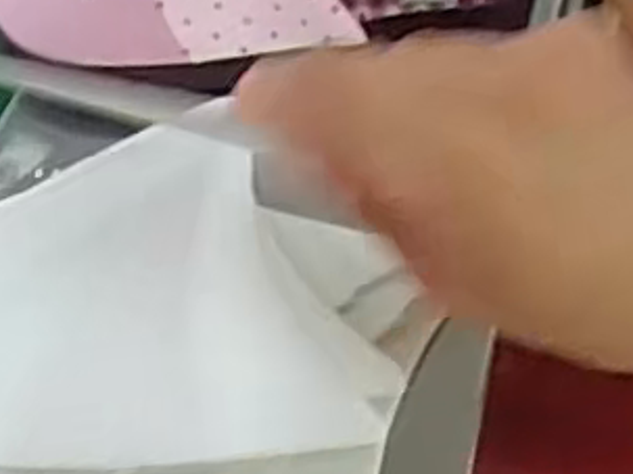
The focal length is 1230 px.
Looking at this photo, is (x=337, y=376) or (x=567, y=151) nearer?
(x=567, y=151)

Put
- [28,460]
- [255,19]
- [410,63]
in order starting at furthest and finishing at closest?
[255,19]
[28,460]
[410,63]

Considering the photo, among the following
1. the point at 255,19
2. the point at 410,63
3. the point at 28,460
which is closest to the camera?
the point at 410,63

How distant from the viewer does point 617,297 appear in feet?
1.03

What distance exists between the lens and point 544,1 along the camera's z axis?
60.7 cm

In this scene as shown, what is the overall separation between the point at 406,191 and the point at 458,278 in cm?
2.7

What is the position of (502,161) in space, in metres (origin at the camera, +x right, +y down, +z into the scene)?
(0.043, -0.017, 0.290)

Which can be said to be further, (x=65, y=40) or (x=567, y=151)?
(x=65, y=40)

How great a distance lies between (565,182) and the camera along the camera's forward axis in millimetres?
302

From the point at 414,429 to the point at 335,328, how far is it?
1.75 inches

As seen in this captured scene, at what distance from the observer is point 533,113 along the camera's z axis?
294 millimetres

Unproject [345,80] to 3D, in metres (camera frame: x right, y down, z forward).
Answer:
(0.007, -0.038, 0.301)

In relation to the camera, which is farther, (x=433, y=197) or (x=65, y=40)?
(x=65, y=40)

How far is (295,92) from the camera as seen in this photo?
0.31m

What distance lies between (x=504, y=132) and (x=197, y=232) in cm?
19.9

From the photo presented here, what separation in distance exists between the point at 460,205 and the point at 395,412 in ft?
0.51

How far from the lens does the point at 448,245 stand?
0.30 m

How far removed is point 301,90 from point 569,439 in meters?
0.41

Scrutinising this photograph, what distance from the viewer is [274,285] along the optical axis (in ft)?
1.48

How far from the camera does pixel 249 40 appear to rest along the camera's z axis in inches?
21.51

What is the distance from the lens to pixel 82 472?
40.6 cm

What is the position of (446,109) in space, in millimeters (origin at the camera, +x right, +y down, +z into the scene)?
(30, -30, 291)
